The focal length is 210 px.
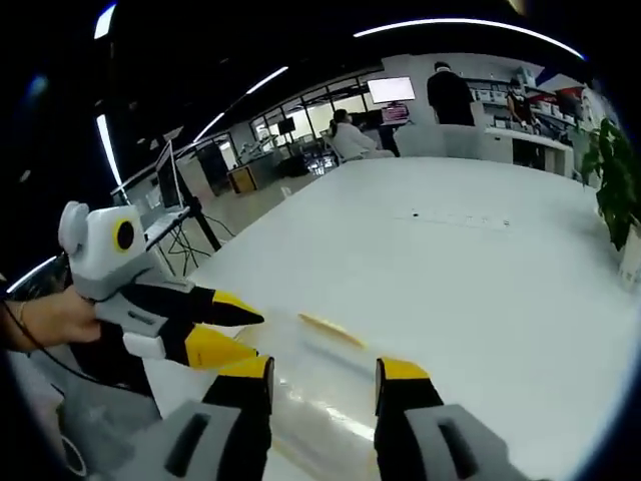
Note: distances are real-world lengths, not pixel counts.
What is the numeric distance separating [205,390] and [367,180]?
737 millimetres

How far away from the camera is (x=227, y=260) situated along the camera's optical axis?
1.665 ft

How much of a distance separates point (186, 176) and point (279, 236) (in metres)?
5.750

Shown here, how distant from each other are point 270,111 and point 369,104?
267.3 cm

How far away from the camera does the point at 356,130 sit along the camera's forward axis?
175.5 cm

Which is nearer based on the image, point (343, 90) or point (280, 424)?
point (280, 424)

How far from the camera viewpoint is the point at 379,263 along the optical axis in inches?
13.14

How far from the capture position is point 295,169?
4.204 metres

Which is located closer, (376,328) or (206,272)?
(376,328)

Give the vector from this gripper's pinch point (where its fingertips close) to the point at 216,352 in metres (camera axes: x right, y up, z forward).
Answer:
(-0.081, -0.009, -0.011)

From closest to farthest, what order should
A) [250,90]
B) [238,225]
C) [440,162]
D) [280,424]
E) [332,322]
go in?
[280,424]
[332,322]
[440,162]
[238,225]
[250,90]

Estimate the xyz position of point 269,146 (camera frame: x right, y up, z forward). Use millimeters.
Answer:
(-1221, 2578, 4406)

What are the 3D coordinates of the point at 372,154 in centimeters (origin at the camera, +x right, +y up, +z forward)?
(49.4, 98.4, 184.5)

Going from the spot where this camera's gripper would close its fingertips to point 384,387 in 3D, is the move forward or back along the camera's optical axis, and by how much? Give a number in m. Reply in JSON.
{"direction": "back", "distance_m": 0.050}

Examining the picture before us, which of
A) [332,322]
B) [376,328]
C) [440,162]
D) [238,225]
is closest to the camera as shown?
[376,328]

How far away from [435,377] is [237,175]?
15.832 feet

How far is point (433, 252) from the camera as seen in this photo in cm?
31.4

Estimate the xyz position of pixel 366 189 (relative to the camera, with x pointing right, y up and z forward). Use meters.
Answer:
(0.140, 0.207, 0.630)

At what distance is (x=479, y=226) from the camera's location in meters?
0.324

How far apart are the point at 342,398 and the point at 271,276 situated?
264 mm

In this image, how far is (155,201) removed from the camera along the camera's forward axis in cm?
395.7

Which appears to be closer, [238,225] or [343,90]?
[238,225]

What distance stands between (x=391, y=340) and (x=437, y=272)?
0.131m

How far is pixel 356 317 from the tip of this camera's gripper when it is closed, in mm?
139

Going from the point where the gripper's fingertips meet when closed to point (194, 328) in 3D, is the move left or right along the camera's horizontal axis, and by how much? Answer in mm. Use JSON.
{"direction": "left", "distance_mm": 98}

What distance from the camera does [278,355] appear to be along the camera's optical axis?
0.243 m

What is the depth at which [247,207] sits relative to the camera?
10.756ft
